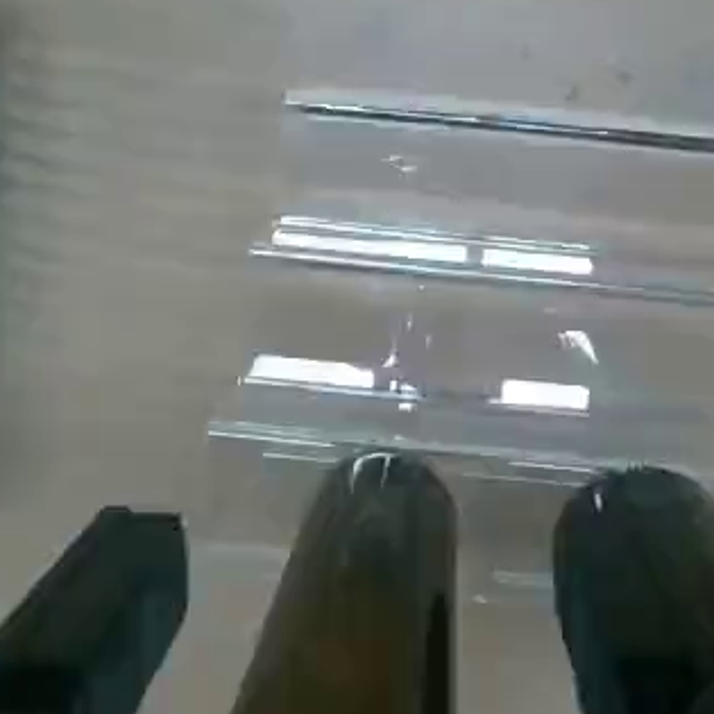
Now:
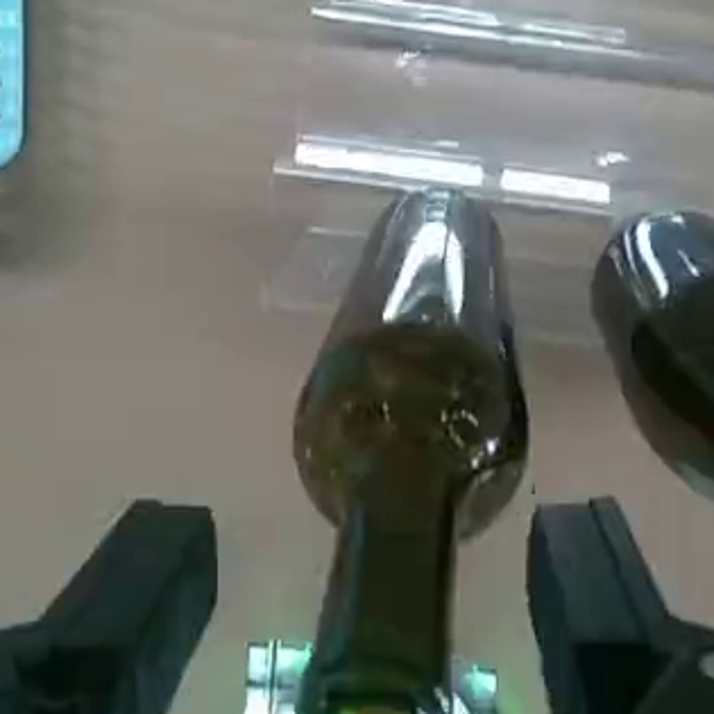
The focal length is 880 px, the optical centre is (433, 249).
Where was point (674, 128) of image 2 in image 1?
[641, 340]
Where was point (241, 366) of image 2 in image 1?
hidden
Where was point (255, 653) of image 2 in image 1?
out of view
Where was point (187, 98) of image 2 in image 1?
[133, 325]
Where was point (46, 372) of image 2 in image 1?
out of view
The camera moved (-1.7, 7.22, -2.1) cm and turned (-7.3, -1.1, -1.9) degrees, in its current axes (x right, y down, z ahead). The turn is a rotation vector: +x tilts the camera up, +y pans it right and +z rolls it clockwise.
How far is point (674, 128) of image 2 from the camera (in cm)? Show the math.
In image 1: (641, 340)
Lens distortion: small
Corrected for the turn = (641, 340) rotated by (7.3, 1.1, 1.9) degrees = (656, 235)
Shift in y = 235 - 128 = 107 px
Pixels from centre = 235 - 249 = -14 px
Depth = (focal length * move down - pixels from centre * move ahead) / shift = (880 * 7.22 - (-14) * (-2.1)) / 107 = (6353.6 - 29.4) / 107 = 6324.2 / 107 = 59.1 cm
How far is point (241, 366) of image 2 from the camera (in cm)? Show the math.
In image 1: hidden, so can't triangulate
Estimated depth ≈ 63.8 cm
